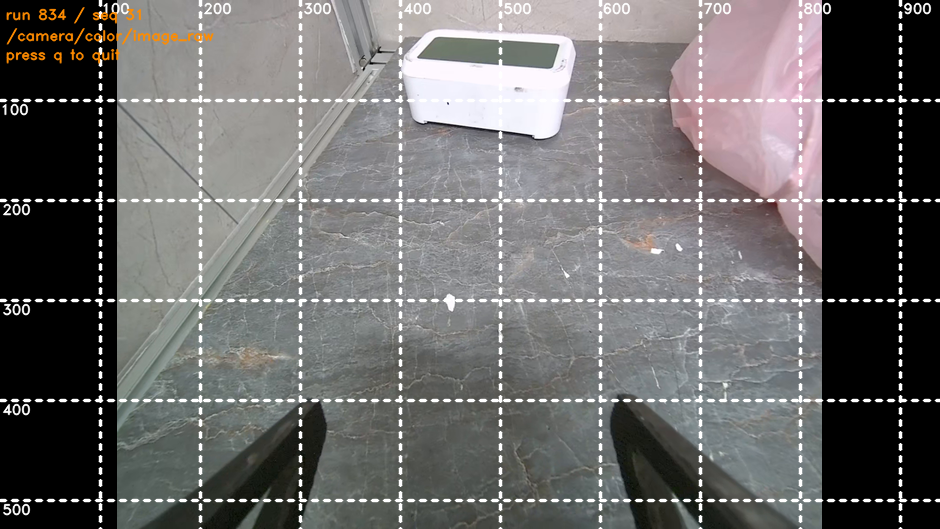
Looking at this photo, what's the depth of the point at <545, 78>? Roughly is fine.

22 centimeters

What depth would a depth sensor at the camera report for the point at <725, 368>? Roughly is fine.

15 centimeters

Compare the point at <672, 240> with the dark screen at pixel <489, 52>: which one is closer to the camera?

The point at <672, 240>

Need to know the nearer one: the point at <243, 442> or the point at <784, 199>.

The point at <243, 442>

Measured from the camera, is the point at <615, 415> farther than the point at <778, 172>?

Nope

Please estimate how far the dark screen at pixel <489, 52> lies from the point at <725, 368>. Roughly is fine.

26 centimeters

